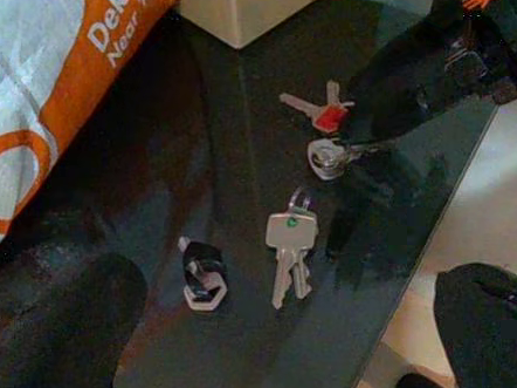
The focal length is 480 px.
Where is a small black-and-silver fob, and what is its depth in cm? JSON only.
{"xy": [201, 284], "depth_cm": 25.5}
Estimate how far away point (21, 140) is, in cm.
25.6
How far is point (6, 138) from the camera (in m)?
0.248
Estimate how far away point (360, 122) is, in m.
0.253
